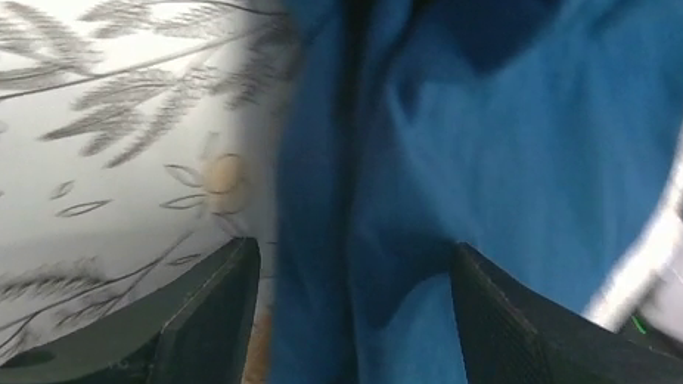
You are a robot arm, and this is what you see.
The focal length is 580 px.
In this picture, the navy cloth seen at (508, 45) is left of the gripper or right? right
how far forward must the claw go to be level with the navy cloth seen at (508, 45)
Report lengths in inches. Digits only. 0.5
